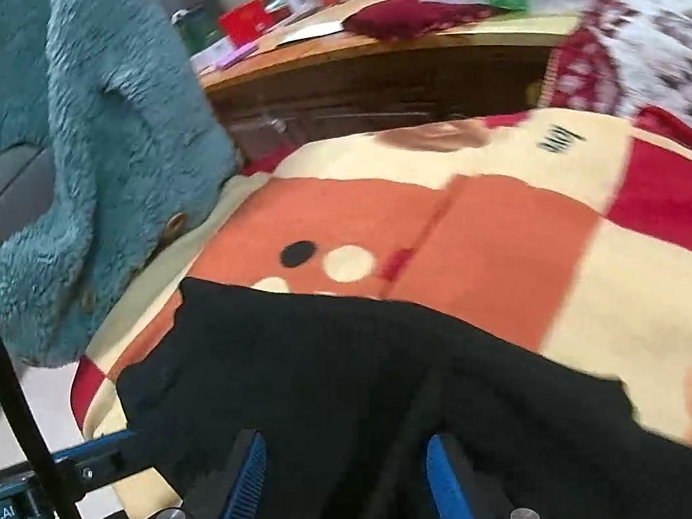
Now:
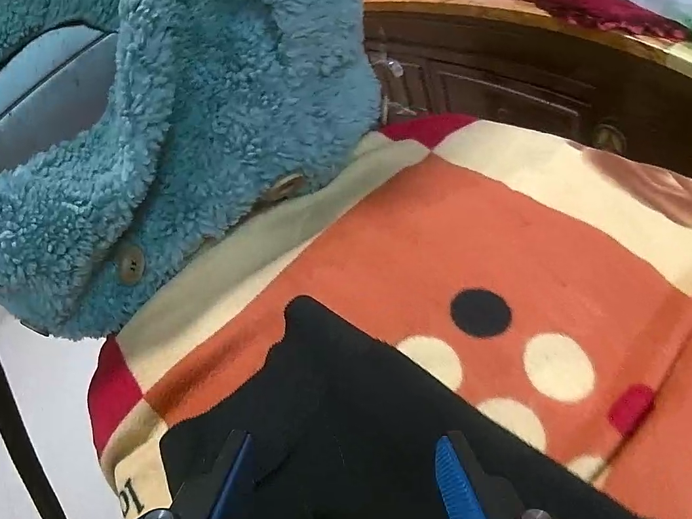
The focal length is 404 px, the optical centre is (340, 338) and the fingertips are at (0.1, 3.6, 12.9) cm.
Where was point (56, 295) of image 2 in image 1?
[40, 323]
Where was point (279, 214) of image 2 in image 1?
[178, 245]
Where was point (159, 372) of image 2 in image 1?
[114, 358]
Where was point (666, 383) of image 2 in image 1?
[421, 242]
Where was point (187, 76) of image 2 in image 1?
[101, 166]
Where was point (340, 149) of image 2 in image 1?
[206, 191]
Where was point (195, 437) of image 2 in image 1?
[132, 377]
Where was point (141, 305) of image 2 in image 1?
[99, 326]
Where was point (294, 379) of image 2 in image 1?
[187, 319]
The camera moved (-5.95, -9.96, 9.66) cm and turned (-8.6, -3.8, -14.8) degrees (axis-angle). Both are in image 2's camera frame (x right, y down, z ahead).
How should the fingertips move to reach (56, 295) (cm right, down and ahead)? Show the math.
In image 1: (40, 323)
Lens distortion: too large to triangulate
Depth by eye ≈ 21.3 cm
Right of the camera ≈ -18.3 cm
Down from the camera ≈ -2.8 cm
From the fingertips = (right, down, depth) − fingertips = (-18.3, -2.8, 21.3) − (0.1, 3.6, 12.9) = (-18.4, -6.4, 8.4) cm
Is that point where the fingertips would close? no
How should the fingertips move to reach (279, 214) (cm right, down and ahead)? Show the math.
In image 1: (178, 245)
Lens distortion: too large to triangulate
Depth by eye ≈ 27.1 cm
Right of the camera ≈ -4.2 cm
Down from the camera ≈ -8.7 cm
From the fingertips = (right, down, depth) − fingertips = (-4.2, -8.7, 27.1) − (0.1, 3.6, 12.9) = (-4.3, -12.3, 14.2) cm
Is that point where the fingertips would close? no
